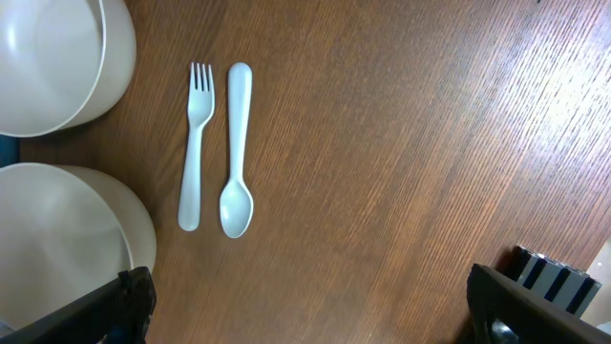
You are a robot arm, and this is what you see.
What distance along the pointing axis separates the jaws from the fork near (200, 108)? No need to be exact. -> approx. 22 centimetres
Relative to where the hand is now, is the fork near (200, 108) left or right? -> left
